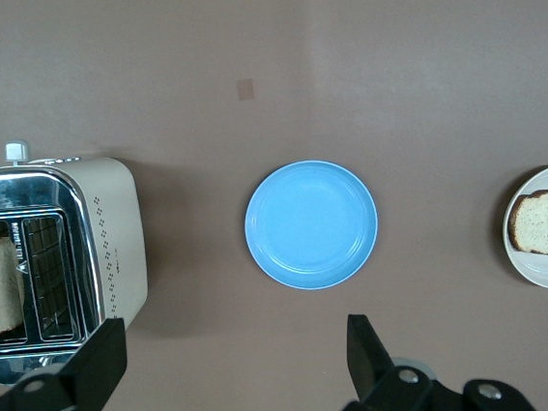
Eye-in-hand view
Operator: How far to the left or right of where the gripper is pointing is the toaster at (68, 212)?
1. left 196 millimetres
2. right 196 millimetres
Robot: 1
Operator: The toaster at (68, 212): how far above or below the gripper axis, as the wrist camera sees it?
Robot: Up 11 millimetres.
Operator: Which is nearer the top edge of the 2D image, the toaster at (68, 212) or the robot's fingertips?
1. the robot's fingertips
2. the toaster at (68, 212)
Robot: 2
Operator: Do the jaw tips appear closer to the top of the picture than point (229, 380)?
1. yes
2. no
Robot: 1
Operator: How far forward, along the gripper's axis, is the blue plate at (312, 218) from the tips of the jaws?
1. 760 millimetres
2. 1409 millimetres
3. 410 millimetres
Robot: 3
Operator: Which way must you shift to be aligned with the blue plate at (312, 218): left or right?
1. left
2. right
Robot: 2
